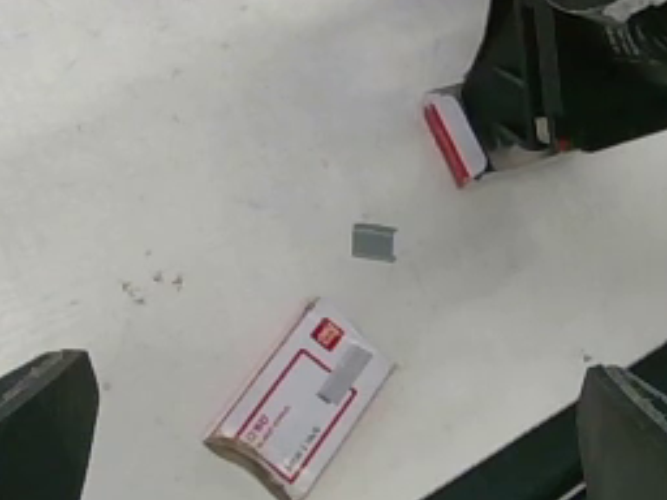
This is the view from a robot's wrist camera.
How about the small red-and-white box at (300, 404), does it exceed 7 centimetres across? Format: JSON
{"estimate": false}
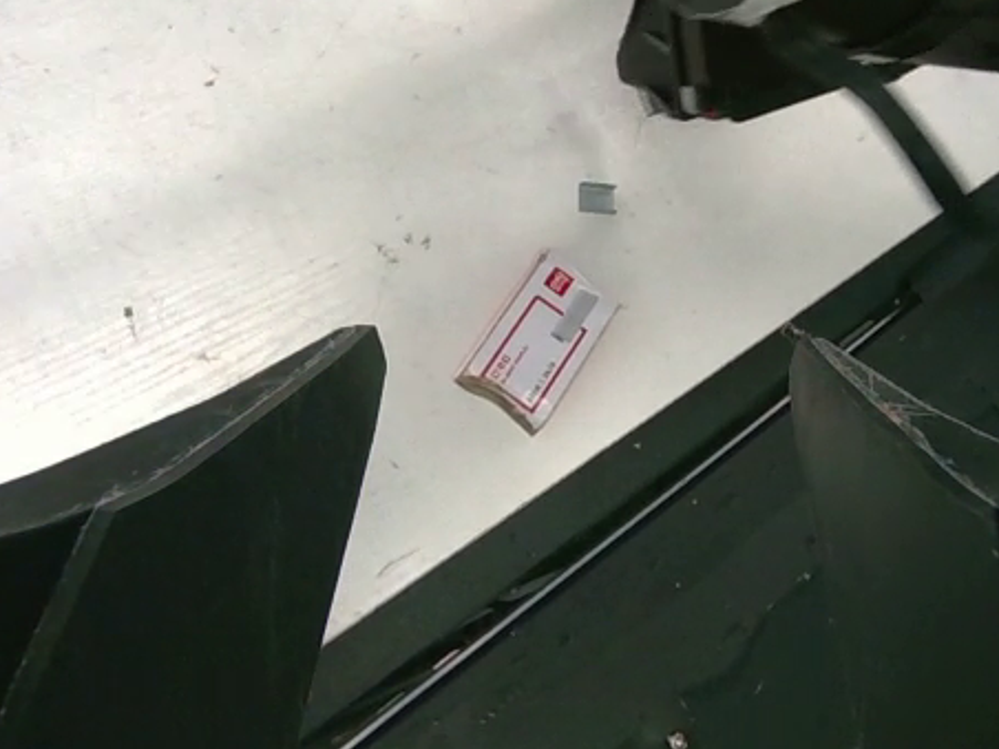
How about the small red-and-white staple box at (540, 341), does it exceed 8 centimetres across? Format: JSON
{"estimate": false}
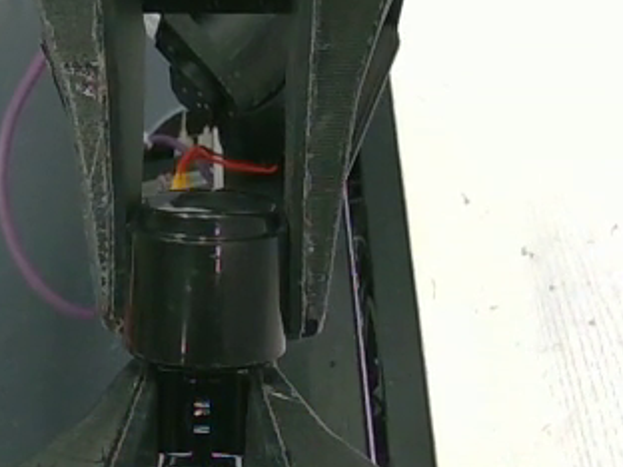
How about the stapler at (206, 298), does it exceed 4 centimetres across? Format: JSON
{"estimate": false}
